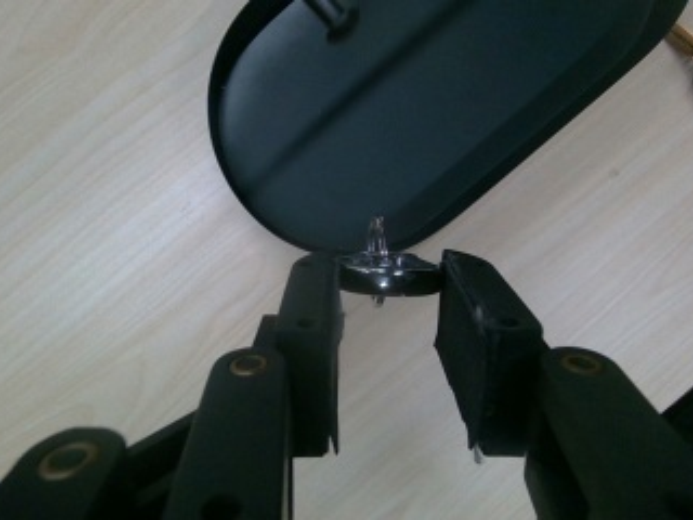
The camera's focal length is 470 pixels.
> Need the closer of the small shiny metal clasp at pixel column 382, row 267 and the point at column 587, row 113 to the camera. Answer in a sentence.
From the camera's viewpoint, the closer of the small shiny metal clasp at pixel column 382, row 267 and the point at column 587, row 113 is the small shiny metal clasp at pixel column 382, row 267.
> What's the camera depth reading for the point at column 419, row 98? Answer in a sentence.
The distance from the camera to the point at column 419, row 98 is 272 mm.
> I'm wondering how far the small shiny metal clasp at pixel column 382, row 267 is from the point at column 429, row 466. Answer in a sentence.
The direct distance between the point at column 429, row 466 and the small shiny metal clasp at pixel column 382, row 267 works out to 240 mm.
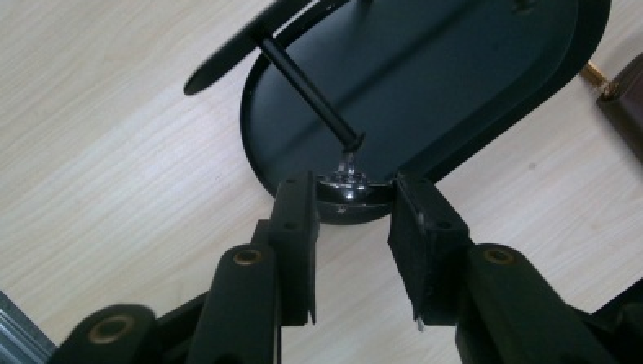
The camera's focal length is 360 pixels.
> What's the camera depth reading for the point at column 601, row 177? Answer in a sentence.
The distance from the camera to the point at column 601, row 177 is 305 mm.
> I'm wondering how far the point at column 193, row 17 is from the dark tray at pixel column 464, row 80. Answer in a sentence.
The direct distance between the dark tray at pixel column 464, row 80 and the point at column 193, row 17 works out to 214 mm.
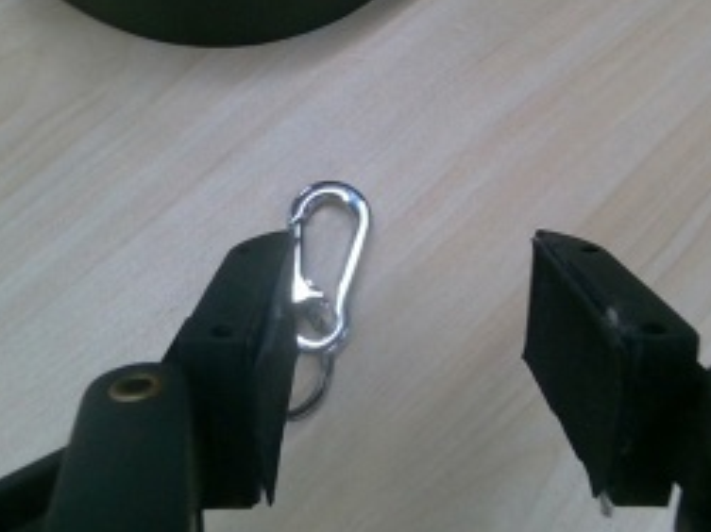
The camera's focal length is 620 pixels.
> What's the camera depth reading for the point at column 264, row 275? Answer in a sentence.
The distance from the camera to the point at column 264, row 275 is 89 mm.
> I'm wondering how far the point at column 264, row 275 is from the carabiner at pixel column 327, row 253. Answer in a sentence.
The direct distance between the carabiner at pixel column 327, row 253 and the point at column 264, row 275 works out to 84 mm.
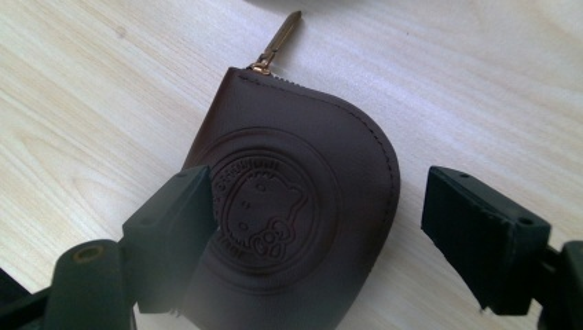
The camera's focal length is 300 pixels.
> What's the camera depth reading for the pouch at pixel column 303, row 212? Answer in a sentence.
The distance from the camera to the pouch at pixel column 303, row 212 is 113 mm.
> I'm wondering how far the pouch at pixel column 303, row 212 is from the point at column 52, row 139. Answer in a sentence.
The direct distance between the point at column 52, row 139 and the pouch at pixel column 303, row 212 works out to 146 mm.
